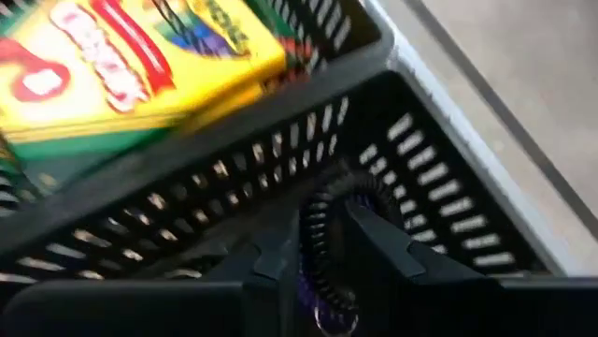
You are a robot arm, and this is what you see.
Input: Robot, how far are your fingertips from the black basket at column 113, row 229?
Output: 6.9 cm
